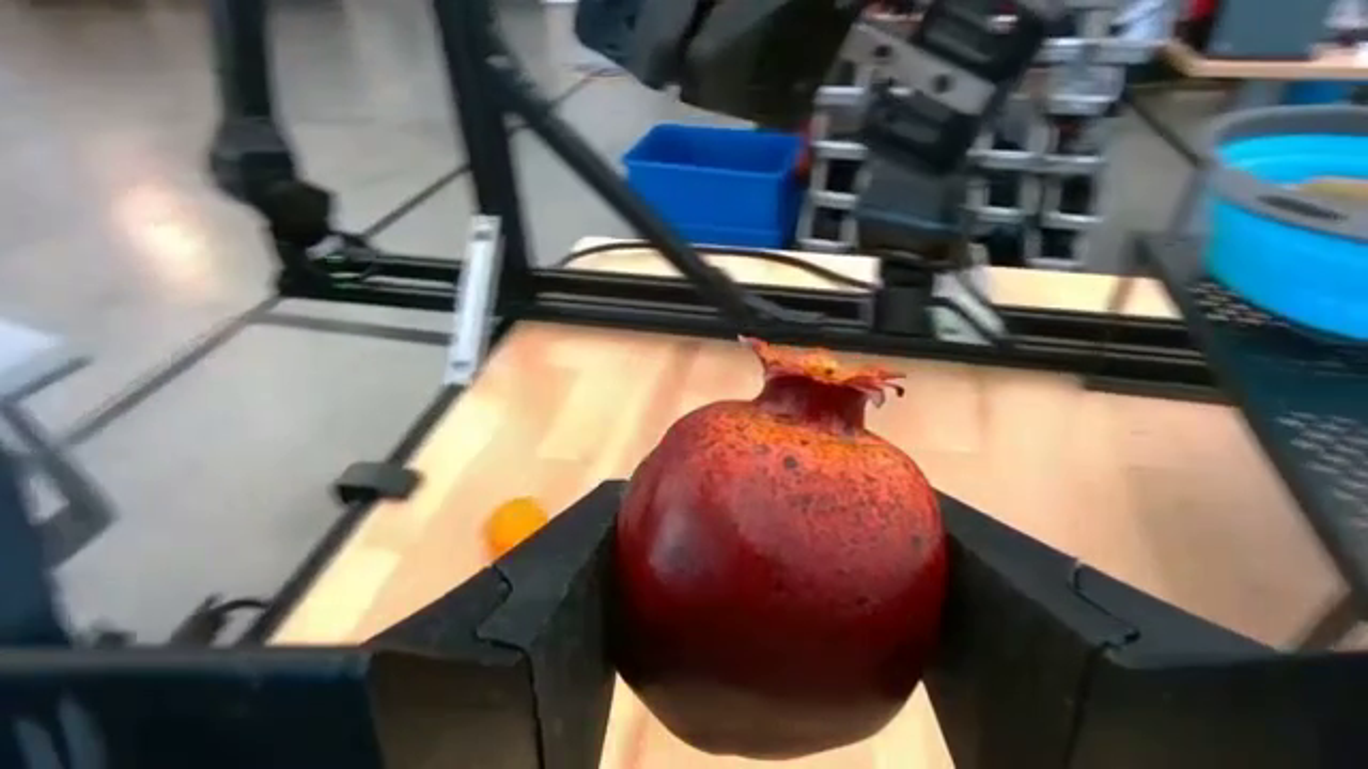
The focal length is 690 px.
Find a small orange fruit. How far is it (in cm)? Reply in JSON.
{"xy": [516, 513], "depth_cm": 43.6}
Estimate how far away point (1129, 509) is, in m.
0.456
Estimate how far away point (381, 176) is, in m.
3.312
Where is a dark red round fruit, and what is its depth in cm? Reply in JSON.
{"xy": [781, 535], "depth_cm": 7.6}
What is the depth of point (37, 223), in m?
2.986
